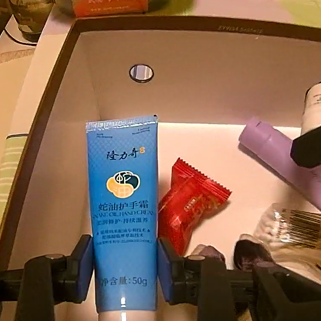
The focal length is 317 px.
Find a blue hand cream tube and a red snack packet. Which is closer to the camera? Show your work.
Blue hand cream tube: pixel (123, 192), depth ~ 15.1 cm
Red snack packet: pixel (191, 205), depth ~ 21.8 cm
Depths: 15.1 < 21.8
Closer to the camera: blue hand cream tube
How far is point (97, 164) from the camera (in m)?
0.157
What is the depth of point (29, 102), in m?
0.327
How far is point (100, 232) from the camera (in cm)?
14.3
